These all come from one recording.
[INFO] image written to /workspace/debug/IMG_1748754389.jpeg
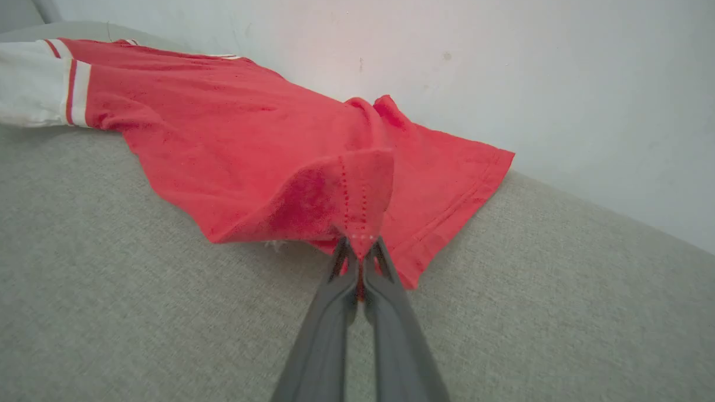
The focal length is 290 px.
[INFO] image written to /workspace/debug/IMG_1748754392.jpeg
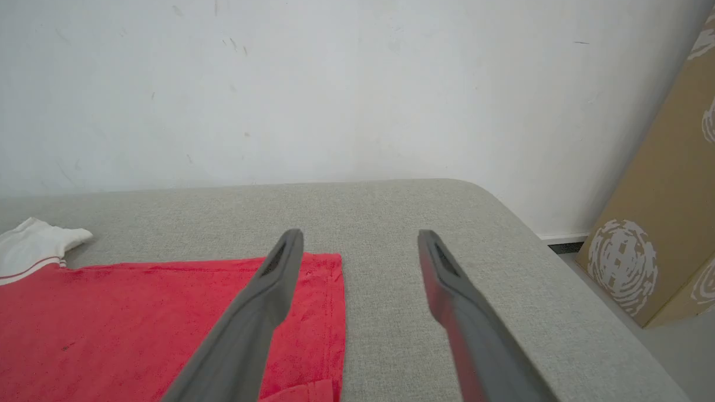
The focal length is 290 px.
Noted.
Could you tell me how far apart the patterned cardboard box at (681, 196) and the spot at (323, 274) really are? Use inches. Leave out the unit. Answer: 29.2
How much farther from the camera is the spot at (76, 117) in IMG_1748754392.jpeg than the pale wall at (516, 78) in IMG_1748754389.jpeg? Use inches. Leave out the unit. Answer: 7.2
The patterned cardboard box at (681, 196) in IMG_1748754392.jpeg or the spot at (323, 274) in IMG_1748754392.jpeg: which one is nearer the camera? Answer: spot at (323, 274) in IMG_1748754392.jpeg
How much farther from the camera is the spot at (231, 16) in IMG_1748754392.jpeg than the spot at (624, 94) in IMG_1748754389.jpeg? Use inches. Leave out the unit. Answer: 7.0
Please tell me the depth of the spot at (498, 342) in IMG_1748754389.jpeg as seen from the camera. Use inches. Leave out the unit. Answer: 5.8
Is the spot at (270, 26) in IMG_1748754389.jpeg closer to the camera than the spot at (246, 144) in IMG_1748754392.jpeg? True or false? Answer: True
